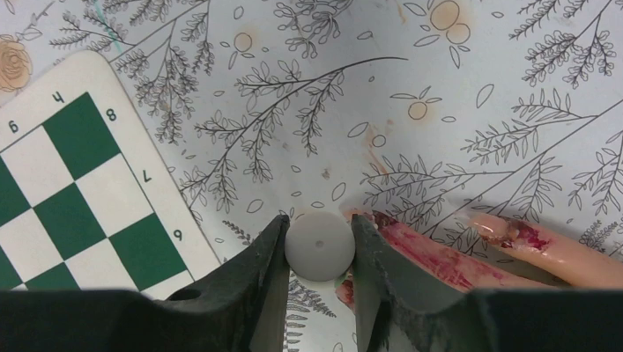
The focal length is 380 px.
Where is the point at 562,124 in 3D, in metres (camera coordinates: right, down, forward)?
(0.109, -0.022, 0.162)

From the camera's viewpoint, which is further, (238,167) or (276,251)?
(238,167)

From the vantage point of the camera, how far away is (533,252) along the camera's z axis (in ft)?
0.508

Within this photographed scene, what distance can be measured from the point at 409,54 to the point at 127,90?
145 mm

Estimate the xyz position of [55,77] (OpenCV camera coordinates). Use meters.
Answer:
(-0.140, -0.054, 0.211)

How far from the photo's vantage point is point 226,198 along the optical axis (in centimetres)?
20.3

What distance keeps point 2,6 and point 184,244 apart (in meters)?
0.162

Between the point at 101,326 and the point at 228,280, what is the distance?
0.053 m

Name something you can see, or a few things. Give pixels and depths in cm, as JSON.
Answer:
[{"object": "white round brush cap", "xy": [320, 245], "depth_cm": 12.4}, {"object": "red nail", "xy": [529, 237], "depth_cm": 15.6}]

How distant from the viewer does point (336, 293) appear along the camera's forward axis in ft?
0.655

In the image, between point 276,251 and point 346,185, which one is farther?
point 346,185

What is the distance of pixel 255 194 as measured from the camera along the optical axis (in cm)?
19.9

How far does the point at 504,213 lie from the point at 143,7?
203 millimetres

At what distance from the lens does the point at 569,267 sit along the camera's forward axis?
152mm

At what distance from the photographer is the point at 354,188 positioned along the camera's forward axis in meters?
0.187

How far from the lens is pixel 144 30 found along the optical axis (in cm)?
19.5

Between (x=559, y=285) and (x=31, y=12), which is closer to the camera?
(x=559, y=285)

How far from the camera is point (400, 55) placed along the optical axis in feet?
0.560
